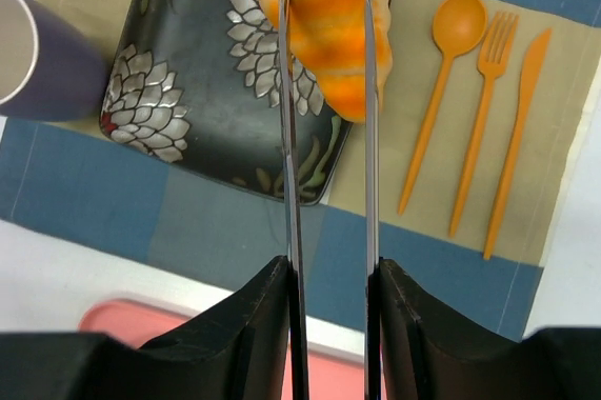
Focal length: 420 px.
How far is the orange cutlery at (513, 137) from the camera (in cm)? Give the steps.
Physical size ≈ 18.0 cm
Edge pixels: (483, 254), (541, 34)
Size in the image = √((541 - 483)² + (254 - 34)²) = 228 px
Distance = focal length · physical size / size in the image = 420 · 18.0 / 228 = 33.2 cm
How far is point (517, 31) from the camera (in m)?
0.33
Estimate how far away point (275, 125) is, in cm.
33.5
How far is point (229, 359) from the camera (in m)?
0.07
